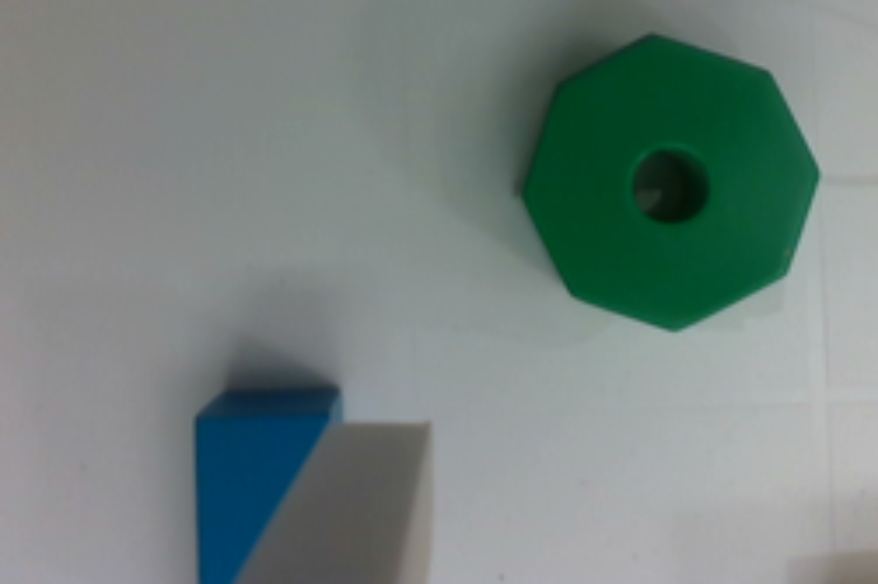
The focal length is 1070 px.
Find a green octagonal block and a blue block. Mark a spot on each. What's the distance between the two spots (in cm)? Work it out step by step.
Green octagonal block: pixel (669, 187), depth ≈ 24.7 cm
Blue block: pixel (257, 435), depth ≈ 23.2 cm
Offset across the image ≈ 10.6 cm
Depth offset = 24.7 − 23.2 = 1.5 cm
Straight-line distance = √(offset across the image² + depth offset²) = √(10.6² + 1.5²) = 10.7 cm
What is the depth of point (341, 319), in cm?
25.9
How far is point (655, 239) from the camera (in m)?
0.229
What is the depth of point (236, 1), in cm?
25.8
